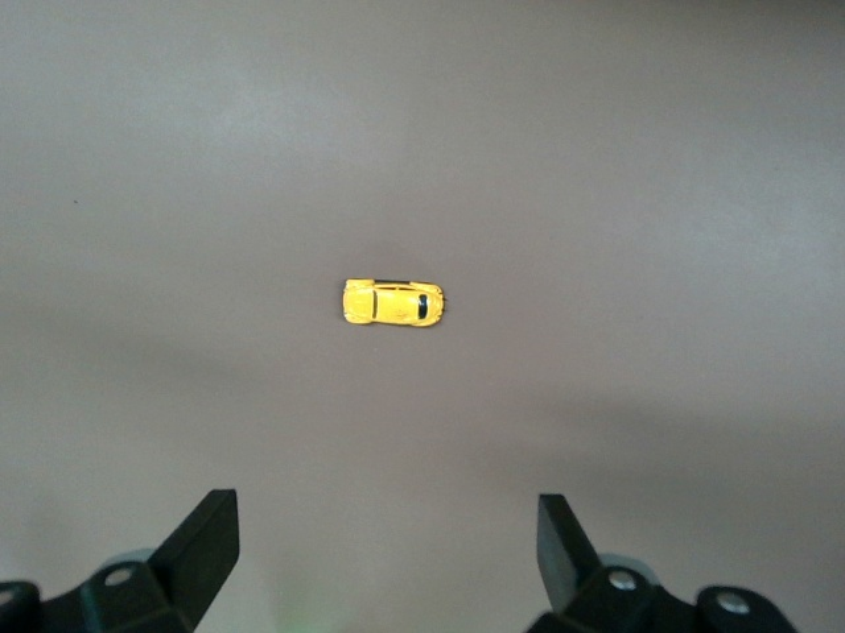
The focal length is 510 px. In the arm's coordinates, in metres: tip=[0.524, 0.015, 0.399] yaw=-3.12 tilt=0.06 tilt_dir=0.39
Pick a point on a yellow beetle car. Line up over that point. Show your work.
Yellow beetle car: at (415, 303)
Where the gripper would land: (434, 322)
Error right in the image ~ -0.017 m
Error up in the image ~ 0.023 m
Image right, in the arm's axes = (cos(yaw), sin(yaw)) = (cos(-3.12), sin(-3.12)) = (-1.000, -0.022)
Image up, in the arm's axes = (-sin(yaw), cos(yaw)) = (0.022, -1.000)
Move = error right * image right + error up * image up = -0.017 * (-1.000, -0.022) + 0.023 * (0.022, -1.000) = (0.018, -0.023) m
Goal = tip + move = (0.524, 0.015) + (0.018, -0.023) = (0.542, -0.008) m
Distance to move = sqrt(0.018**2 + (-0.023)**2) = 0.029 m
Already lined up (within 0.02 m)? 0.029 >= 0.02, so no
